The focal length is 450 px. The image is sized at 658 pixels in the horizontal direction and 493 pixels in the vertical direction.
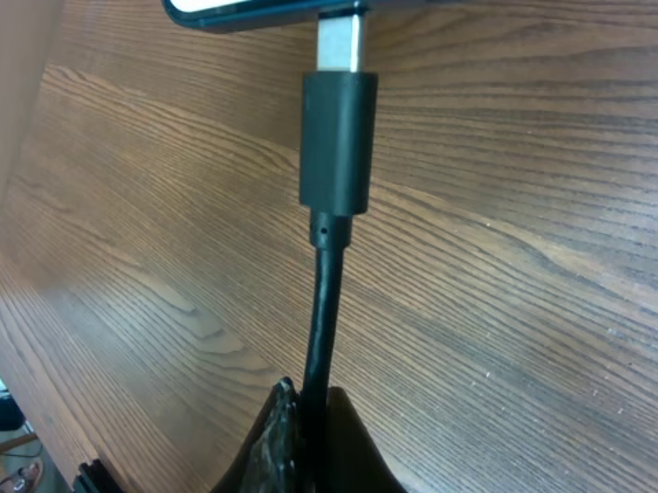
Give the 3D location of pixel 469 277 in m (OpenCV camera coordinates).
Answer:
(0.085, 0.019, 0.270)

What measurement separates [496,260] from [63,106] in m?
0.590

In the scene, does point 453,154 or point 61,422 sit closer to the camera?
point 453,154

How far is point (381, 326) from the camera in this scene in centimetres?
29.9

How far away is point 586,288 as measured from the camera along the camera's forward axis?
0.777 ft

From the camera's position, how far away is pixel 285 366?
0.338 meters

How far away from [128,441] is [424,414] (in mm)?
314

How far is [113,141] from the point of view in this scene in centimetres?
50.6

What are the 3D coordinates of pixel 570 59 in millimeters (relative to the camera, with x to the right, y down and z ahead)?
(137, -106, 252)

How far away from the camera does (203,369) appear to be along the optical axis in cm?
38.7

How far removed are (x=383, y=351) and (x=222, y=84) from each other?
0.285 metres

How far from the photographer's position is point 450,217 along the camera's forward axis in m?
0.281

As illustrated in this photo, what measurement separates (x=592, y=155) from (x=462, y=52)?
105mm

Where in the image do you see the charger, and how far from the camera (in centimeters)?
(337, 137), 7.9 centimeters

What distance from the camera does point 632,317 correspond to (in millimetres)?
224

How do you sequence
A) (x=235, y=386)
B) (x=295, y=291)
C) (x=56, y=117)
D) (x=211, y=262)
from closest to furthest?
(x=295, y=291) < (x=235, y=386) < (x=211, y=262) < (x=56, y=117)

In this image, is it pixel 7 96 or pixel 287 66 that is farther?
pixel 7 96

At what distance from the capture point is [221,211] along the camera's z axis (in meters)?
0.394
